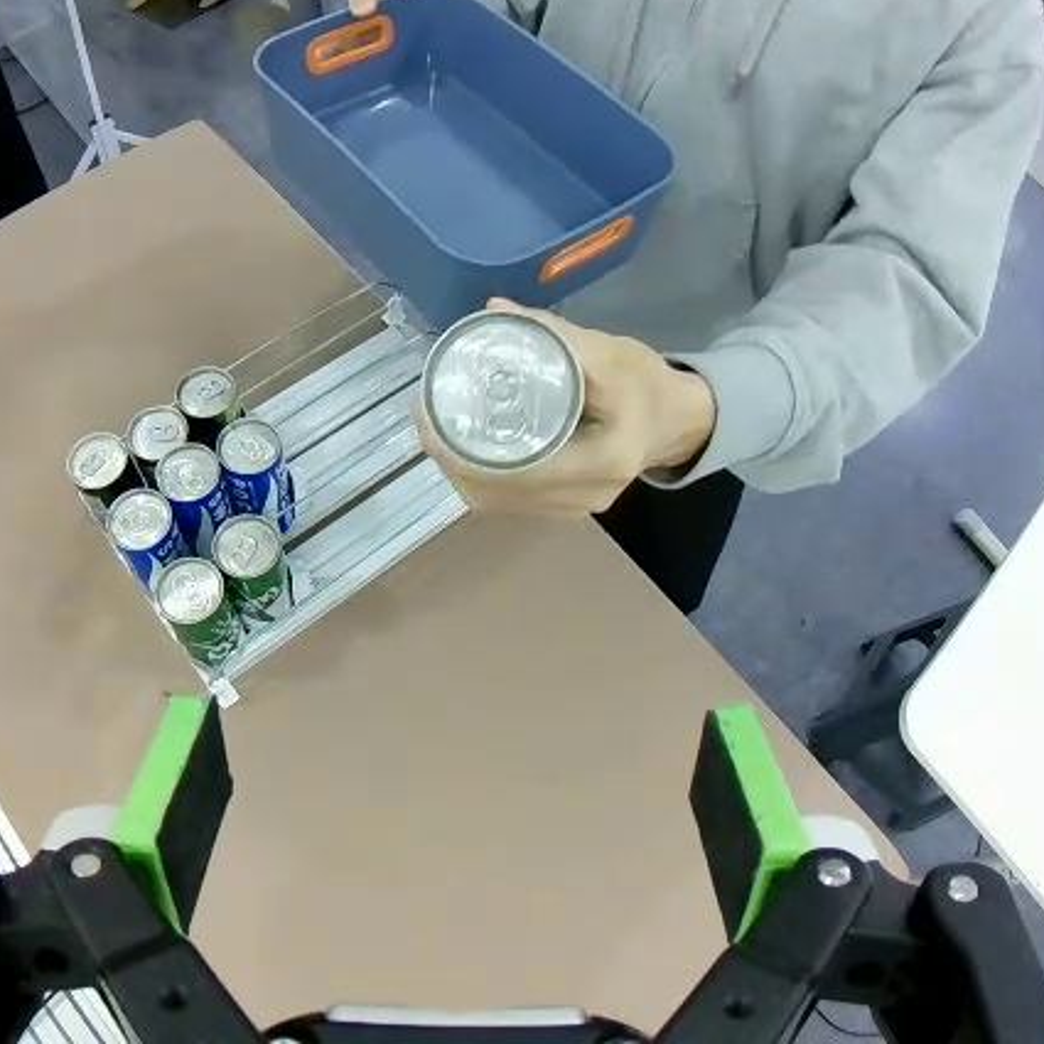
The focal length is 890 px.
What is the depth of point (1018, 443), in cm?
203.8
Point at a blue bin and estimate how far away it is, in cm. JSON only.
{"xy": [477, 165], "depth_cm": 67.4}
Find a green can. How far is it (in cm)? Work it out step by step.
Location: (192, 603)
Endpoints: (173, 630), (227, 595)
Size in pixels = √((227 - 173)² + (630 - 595)²) = 64 px
Actual size ≈ 4.8 cm
Distance = focal length × actual size / size in pixels = 890 × 4.8 / 64 = 66.8 cm
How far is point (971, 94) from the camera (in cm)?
48.1
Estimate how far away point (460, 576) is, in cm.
79.7
